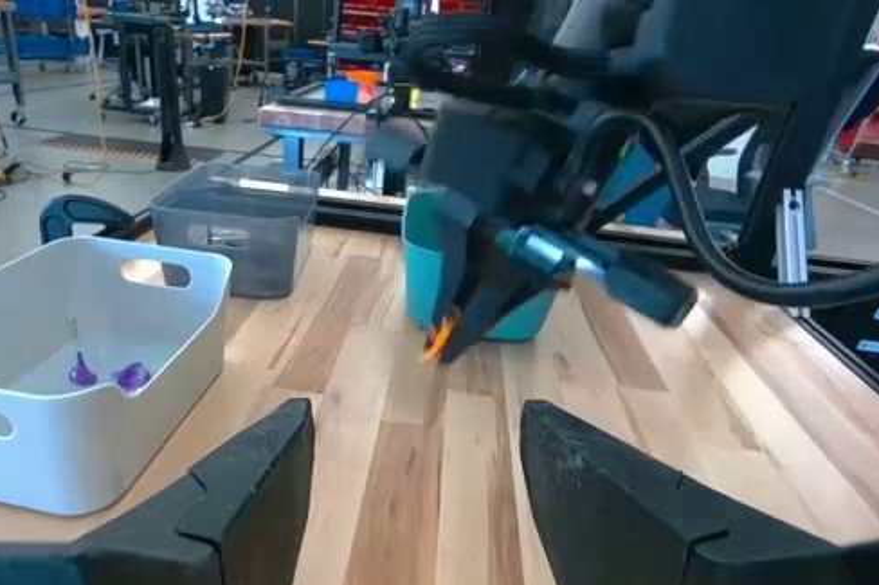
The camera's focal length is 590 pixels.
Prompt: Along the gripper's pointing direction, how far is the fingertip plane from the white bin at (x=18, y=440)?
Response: 14.6 cm forward.

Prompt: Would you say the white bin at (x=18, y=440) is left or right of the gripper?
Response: Looks like left.

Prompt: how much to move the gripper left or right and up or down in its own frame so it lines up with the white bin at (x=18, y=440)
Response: The gripper should go 17.9 cm left and 9.0 cm down.

